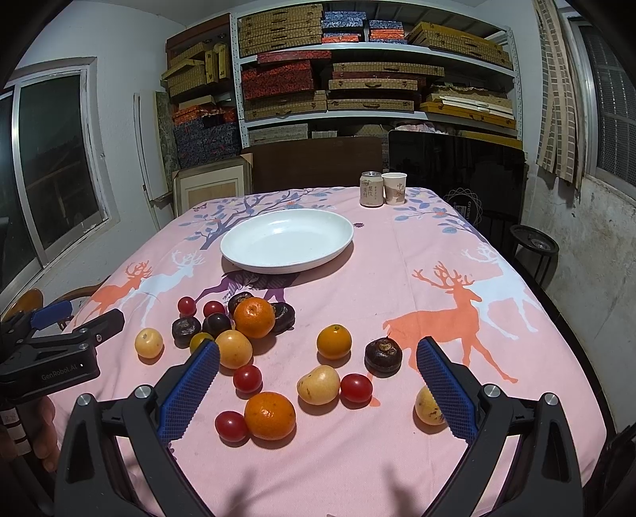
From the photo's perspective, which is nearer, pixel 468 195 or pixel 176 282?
pixel 176 282

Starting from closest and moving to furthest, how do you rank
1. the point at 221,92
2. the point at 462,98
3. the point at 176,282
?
the point at 176,282, the point at 462,98, the point at 221,92

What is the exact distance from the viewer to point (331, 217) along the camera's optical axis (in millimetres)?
528

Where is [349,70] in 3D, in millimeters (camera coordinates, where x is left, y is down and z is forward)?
(-183, -1245, 1137)

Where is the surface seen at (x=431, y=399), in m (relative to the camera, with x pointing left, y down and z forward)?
(-0.093, 0.107, 0.168)

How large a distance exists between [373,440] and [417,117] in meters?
1.61

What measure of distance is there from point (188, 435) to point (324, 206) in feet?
2.01

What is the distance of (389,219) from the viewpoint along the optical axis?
570 mm

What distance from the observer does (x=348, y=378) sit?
0.692 ft

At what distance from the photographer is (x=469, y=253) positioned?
1.333 feet

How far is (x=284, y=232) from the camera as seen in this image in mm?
533

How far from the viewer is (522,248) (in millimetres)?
1324

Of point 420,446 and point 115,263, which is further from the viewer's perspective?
point 115,263

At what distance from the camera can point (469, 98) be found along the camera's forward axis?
1.08 m

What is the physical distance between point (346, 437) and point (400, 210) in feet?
1.86

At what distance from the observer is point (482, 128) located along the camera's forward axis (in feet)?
3.71

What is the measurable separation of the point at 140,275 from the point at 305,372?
431 millimetres

